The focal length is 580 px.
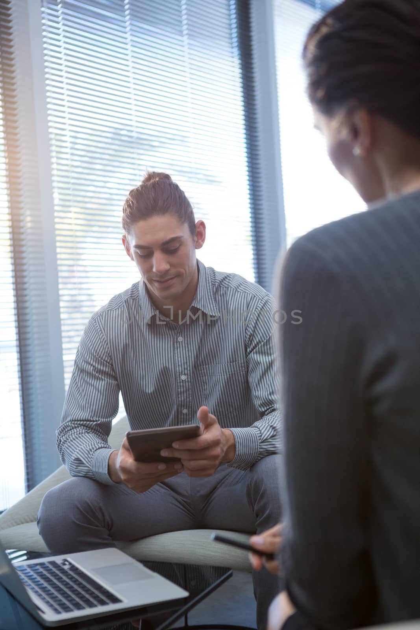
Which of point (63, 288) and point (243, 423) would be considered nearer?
point (243, 423)

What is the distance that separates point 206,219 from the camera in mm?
3172

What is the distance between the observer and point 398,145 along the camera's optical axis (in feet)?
2.06

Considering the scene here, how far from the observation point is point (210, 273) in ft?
6.56

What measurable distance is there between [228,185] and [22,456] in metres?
1.85

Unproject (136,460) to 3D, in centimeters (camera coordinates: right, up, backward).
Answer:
(-17, -35, -137)

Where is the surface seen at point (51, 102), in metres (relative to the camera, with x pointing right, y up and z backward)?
(-0.69, 0.92, -2.50)

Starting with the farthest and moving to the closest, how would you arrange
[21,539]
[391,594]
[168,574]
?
[21,539], [168,574], [391,594]

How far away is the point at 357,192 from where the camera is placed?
73cm

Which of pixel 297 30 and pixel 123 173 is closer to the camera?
pixel 123 173

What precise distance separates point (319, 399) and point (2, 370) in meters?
2.06

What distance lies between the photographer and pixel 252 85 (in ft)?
11.7

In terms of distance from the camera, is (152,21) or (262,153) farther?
(262,153)

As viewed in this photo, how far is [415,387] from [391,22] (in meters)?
0.38

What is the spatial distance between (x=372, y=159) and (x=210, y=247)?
253 cm

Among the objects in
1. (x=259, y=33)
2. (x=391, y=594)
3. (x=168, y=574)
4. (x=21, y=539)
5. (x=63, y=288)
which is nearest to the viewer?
(x=391, y=594)

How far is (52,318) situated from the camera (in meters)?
2.47

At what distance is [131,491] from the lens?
167 cm

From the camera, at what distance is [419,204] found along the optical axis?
0.54m

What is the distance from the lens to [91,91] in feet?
8.77

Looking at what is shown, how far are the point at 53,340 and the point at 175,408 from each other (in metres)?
0.87

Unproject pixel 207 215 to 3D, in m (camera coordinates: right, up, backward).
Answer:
(-0.02, 0.55, -3.18)

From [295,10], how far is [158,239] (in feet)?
8.81
